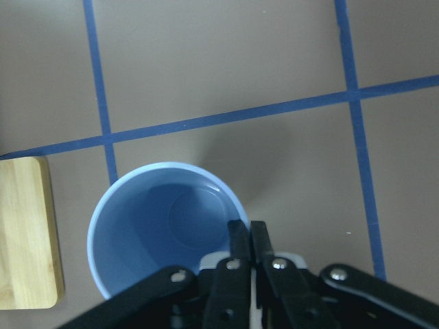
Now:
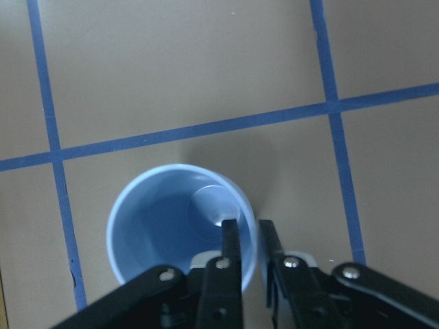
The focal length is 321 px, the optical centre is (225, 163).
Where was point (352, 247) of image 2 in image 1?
[369, 222]
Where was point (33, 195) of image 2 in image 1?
[88, 173]
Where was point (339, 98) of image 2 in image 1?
[360, 87]
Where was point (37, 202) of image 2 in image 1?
[91, 179]
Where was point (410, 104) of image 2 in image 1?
[426, 93]
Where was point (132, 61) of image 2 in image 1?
[173, 55]
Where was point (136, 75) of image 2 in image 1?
[176, 68]
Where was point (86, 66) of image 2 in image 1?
[133, 60]
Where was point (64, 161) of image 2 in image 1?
[114, 144]
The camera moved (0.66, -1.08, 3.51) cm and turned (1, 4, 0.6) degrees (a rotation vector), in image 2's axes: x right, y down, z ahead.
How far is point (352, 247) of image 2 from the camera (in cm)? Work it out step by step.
Same point in image 1: (369, 222)
Lens distortion: small
With the camera's turn undone = (369, 222) rotated by (-1, -4, -0.6) degrees = (344, 225)
Disparity in y = 225 - 247 = -22 px
Pixels from centre = 225 - 163 = 62 px
Depth = (focal length * move down - pixels from centre * move ahead) / disparity = (321 * (-1.08) - 62 * 3.51) / (-22) = (-346.68 - 217.62) / (-22) = -564.3 / (-22) = 25.6 cm
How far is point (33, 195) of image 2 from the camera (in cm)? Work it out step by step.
Same point in image 1: (88, 173)
Lens distortion: small
With the camera's turn undone = (88, 173) rotated by (-1, -4, -0.6) degrees = (61, 181)
Disparity in x = 61 - 33 = 28 px
Pixels from centre = 61 - 225 = -164 px
Depth = (focal length * move right - pixels from centre * move ahead) / disparity = (321 * 0.66 - (-164) * 3.51) / 28 = (211.86 - (-575.64)) / 28 = 787.5 / 28 = 28.1 cm
